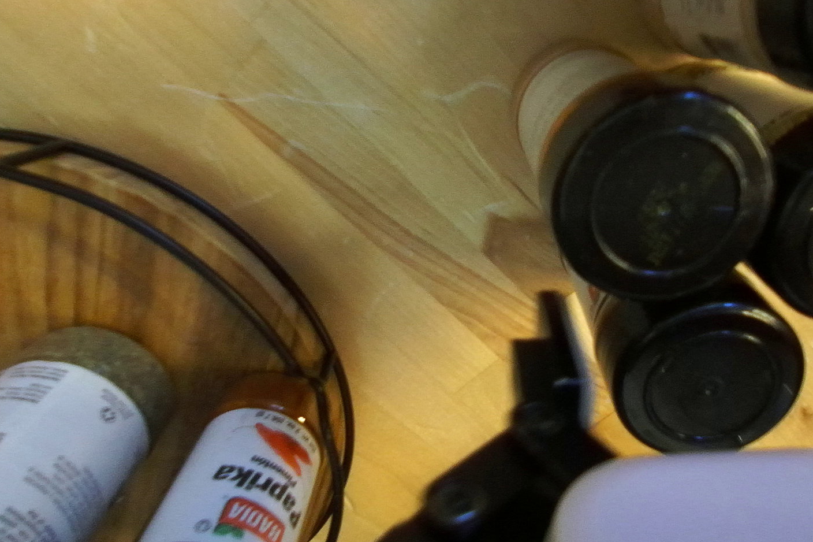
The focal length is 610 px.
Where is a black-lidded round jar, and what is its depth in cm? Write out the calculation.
Pixel: (697, 355)
Endpoints: (602, 370), (803, 359)
Size in the image = √((803 - 602)² + (370 - 359)²) = 201 px
Real size ≈ 4.5 cm
Distance = focal length · real size / size in the image = 610 · 4.5 / 201 = 13.7 cm
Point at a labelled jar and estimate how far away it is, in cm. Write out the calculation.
Pixel: (646, 153)
Endpoints: (587, 282), (672, 85)
Size in the image = √((672 - 587)² + (282 - 85)²) = 215 px
Real size ≈ 4.2 cm
Distance = focal length · real size / size in the image = 610 · 4.2 / 215 = 11.9 cm
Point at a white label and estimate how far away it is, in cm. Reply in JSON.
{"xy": [30, 456], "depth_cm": 16.9}
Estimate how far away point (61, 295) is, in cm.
21.7
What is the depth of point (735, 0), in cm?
13.0
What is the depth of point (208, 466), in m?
0.188
